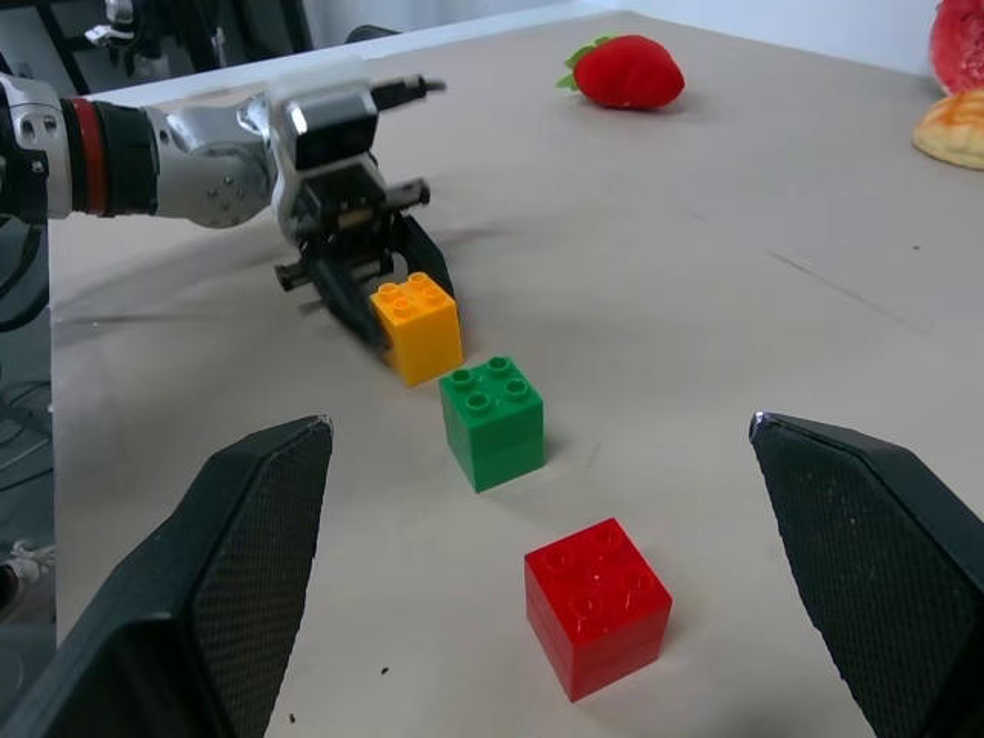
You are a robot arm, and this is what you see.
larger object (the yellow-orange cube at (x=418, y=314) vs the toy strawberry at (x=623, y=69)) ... The toy strawberry.
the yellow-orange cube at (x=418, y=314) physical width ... 31 millimeters.
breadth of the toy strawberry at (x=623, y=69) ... 60 millimeters.
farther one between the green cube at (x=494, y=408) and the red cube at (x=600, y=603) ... The green cube.
